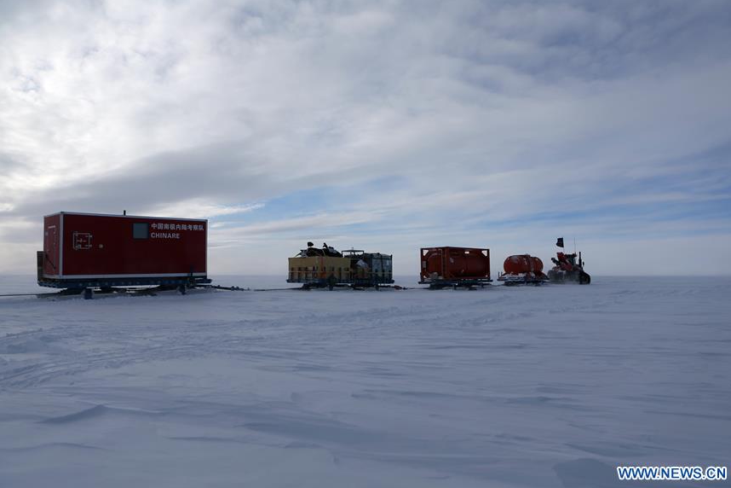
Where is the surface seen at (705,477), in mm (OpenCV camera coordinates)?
(2414, 1651, 3411)

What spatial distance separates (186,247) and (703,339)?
21.3 m

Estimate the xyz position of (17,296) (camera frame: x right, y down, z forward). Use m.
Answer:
(-15.38, 2.32, 21.44)

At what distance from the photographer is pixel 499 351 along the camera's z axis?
794 cm

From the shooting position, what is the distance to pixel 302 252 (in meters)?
30.6

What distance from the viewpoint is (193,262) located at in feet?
79.3

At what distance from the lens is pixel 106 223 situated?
21447mm

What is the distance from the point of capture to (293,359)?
730cm

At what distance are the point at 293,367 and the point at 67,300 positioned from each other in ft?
56.2

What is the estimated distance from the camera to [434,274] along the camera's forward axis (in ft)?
113

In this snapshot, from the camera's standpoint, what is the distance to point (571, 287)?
38.1 meters

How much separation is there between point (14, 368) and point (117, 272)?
54.2 ft

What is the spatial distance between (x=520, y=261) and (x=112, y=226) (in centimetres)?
3319

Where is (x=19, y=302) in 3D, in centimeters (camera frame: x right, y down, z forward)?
(-1348, 227, 1888)

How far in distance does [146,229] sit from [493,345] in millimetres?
18899

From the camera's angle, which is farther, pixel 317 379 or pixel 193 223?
pixel 193 223

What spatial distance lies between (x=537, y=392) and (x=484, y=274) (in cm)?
3255

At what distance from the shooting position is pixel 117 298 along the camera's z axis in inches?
822

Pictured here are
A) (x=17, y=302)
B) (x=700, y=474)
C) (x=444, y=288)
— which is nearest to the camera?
(x=700, y=474)

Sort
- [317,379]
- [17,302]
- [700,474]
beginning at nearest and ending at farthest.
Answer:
[700,474] < [317,379] < [17,302]

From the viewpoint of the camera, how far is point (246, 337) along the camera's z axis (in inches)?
376

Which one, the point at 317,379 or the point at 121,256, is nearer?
the point at 317,379

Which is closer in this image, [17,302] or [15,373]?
[15,373]
